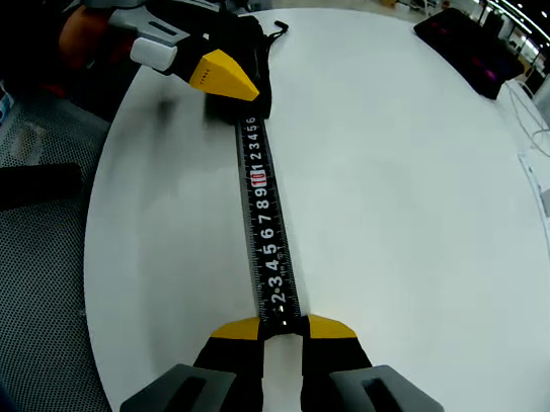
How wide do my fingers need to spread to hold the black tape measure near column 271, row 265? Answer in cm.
It's about 2.2cm across.
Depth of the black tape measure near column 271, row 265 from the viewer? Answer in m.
Maybe 0.118m.
